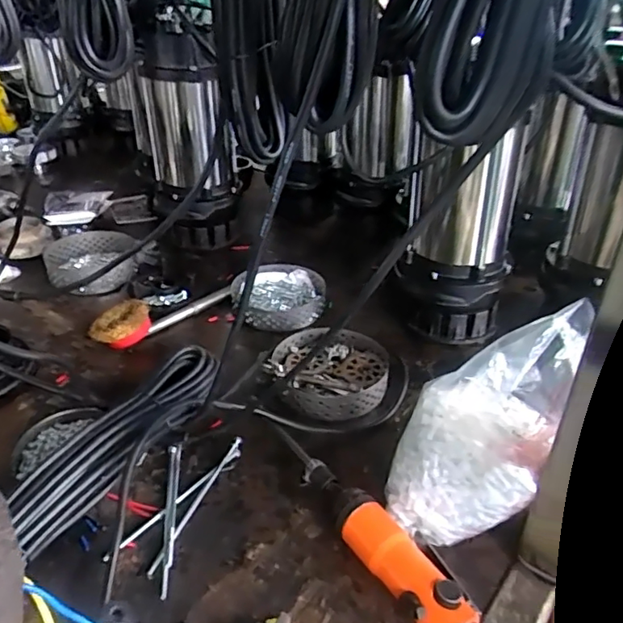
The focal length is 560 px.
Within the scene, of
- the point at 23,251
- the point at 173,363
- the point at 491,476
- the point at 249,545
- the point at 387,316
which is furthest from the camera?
the point at 23,251

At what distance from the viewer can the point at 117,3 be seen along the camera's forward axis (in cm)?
49.4

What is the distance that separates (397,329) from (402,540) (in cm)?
35.4

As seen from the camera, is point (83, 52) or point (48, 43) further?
point (48, 43)

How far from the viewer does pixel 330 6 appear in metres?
0.32

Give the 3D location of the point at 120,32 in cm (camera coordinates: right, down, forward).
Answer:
(-17.1, -24.9, 50.1)

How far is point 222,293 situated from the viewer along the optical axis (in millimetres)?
809

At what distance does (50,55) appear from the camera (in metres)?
1.23

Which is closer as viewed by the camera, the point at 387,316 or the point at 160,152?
the point at 387,316

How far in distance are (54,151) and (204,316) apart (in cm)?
77.2

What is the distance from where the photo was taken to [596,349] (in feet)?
1.15

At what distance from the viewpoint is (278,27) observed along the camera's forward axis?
15.62 inches

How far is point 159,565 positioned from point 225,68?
386mm

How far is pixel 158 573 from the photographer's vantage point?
445mm

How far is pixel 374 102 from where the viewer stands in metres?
0.92

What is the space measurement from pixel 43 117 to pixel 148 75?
2.107ft

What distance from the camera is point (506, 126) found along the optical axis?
334 mm

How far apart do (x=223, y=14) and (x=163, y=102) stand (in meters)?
0.50

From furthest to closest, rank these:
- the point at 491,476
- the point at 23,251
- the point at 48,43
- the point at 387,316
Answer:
the point at 48,43
the point at 23,251
the point at 387,316
the point at 491,476

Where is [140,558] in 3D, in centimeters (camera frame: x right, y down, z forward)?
(-14.0, 20.2, 46.0)

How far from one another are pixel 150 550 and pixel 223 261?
21.92 inches

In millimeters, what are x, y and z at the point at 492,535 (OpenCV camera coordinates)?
(154, 190, 476)

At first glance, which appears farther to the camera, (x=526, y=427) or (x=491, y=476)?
(x=526, y=427)
